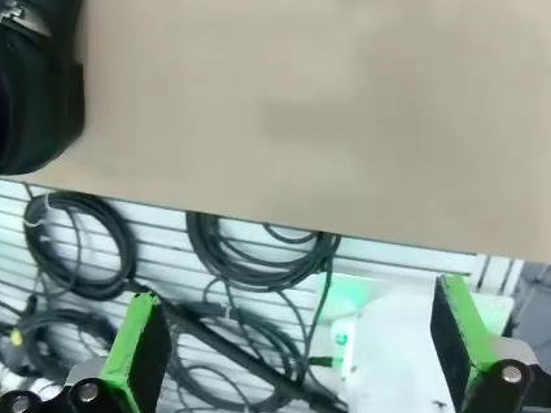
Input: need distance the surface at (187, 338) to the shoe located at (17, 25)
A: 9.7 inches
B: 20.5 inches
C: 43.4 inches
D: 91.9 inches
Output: B
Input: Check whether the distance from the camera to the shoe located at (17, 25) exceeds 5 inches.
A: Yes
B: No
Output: A
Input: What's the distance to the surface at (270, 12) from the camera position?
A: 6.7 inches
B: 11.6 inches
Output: B
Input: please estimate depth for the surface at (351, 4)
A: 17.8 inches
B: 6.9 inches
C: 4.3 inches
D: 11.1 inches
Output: D
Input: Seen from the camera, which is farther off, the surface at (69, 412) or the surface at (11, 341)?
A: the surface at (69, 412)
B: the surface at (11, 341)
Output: B
